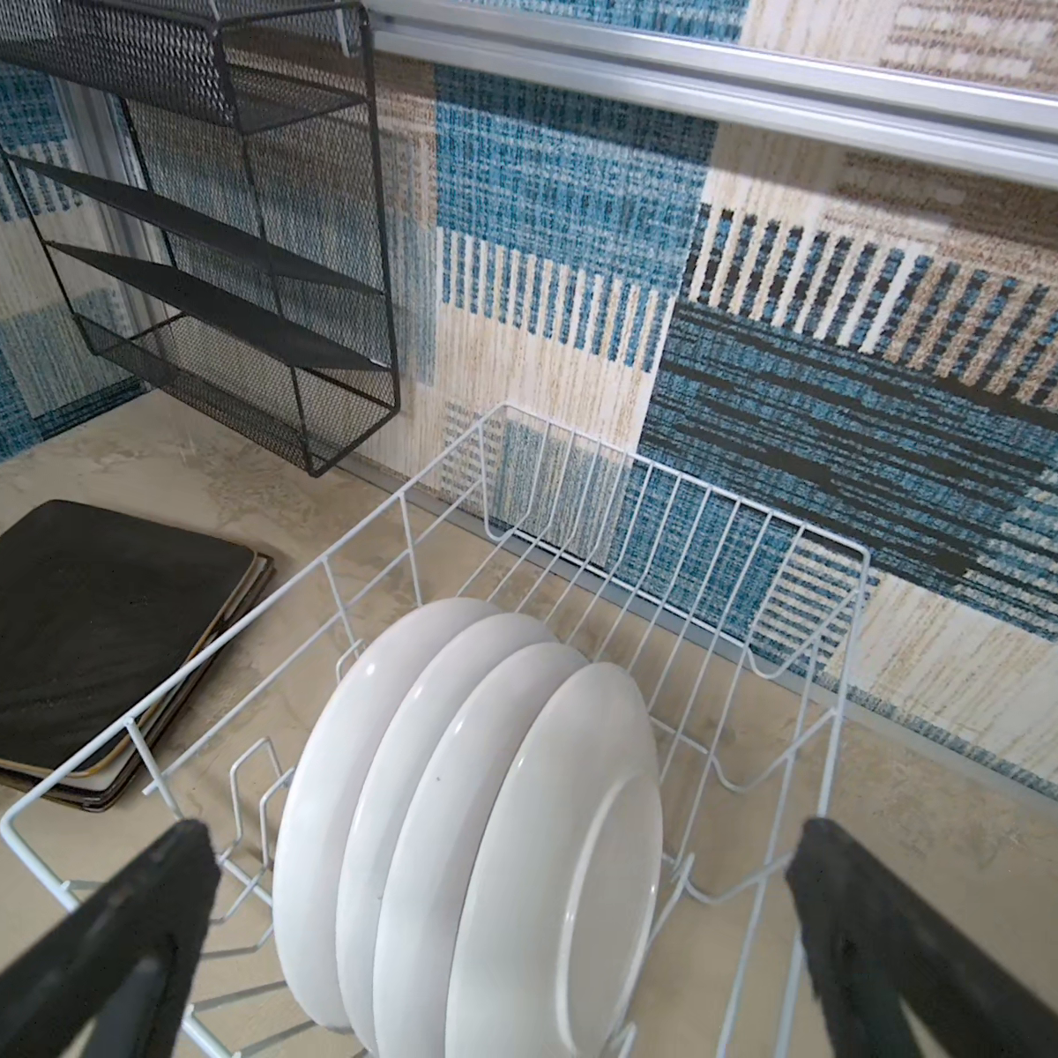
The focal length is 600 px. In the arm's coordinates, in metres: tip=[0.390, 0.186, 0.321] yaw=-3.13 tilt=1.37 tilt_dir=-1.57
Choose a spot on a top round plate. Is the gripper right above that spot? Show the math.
Top round plate: pixel (552, 938)
Going straight down, the gripper lands: below the image
Gap right in the image: about 0.036 m
Gap up in the image: about 0.046 m
Image right, in the arm's axes = (cos(yaw), sin(yaw)) = (cos(-3.13), sin(-3.13)) = (-1.000, -0.012)
Image up, in the arm's axes = (-sin(yaw), cos(yaw)) = (0.012, -1.000)
Move = gap right * image right + gap up * image up = 0.036 * (-1.000, -0.012) + 0.046 * (0.012, -1.000) = (-0.035, -0.046) m
Target = tip + move = (0.390, 0.186) + (-0.035, -0.046) = (0.355, 0.140) m
Length of the move = sqrt((-0.035)^2 + (-0.046)^2) = 0.058 m
Lined up (within 0.02 m)? 0.058 >= 0.02, so no
